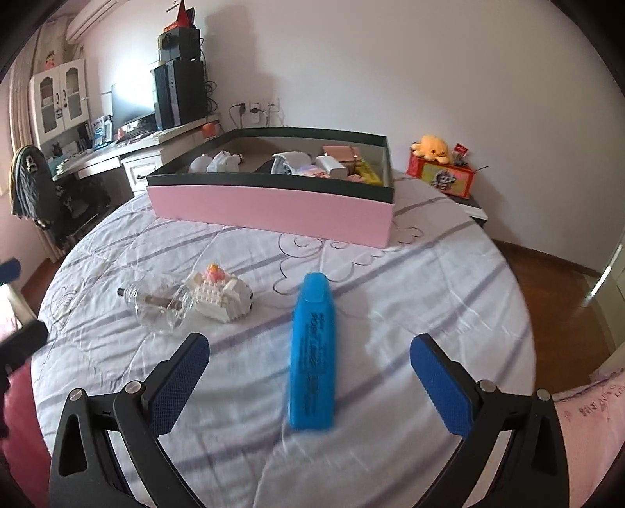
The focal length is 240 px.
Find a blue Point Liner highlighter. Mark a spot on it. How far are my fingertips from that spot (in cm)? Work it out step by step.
Where the fingertips would meet: at (309, 334), depth ≈ 12.9 cm
Blue Point Liner highlighter: at (313, 348), depth ≈ 12.8 cm
Ahead = object depth − fingertip depth = 12.8 − 12.9 = -0.1 cm
Right of the fingertips ≈ 0.2 cm
Down from the fingertips ≈ 0.8 cm
Total distance = √(ahead² + right² + down²) = √((-0.1)² + 0.2² + 0.8²) = 0.8 cm
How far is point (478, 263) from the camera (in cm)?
19.3
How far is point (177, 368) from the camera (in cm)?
7.7
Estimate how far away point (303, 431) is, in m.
0.102
